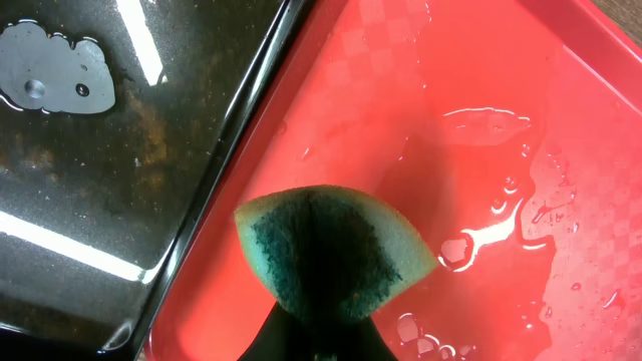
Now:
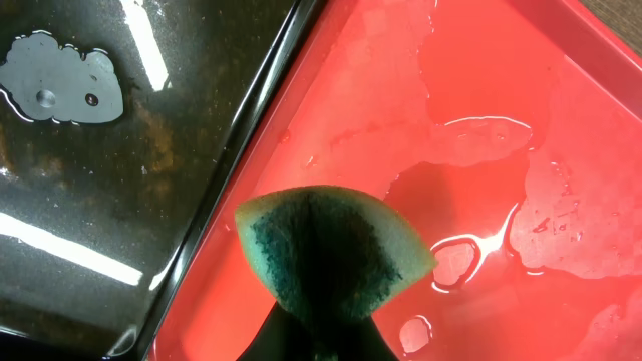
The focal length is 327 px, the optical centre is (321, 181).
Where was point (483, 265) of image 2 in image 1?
[479, 256]
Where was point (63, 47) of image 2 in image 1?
[52, 36]
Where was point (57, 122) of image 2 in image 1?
[47, 113]
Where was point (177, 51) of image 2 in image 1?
[169, 40]
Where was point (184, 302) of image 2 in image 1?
[179, 295]
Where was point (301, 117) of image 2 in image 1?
[296, 108]
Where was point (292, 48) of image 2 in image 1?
[287, 36]
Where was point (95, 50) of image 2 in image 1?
[85, 39]
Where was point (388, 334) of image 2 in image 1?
[385, 326]
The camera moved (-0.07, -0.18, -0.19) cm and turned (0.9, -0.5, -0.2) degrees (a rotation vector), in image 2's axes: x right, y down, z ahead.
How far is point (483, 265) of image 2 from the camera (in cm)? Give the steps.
Same point in image 1: (479, 256)
Lens distortion: small
Without the rotation = (479, 256) rotated by (-0.9, 0.5, 0.2) degrees = (483, 262)
Shift in y = 262 - 265 = -3 px, too small to triangulate
Depth ≈ 21.5 cm
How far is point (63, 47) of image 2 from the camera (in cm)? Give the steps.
Same point in image 1: (52, 36)
Lens distortion: small
Without the rotation = (52, 36) rotated by (-0.9, 0.5, 0.2) degrees = (59, 42)
Shift in y = 42 - 47 = -5 px, too small to triangulate
Depth ≈ 15.0 cm
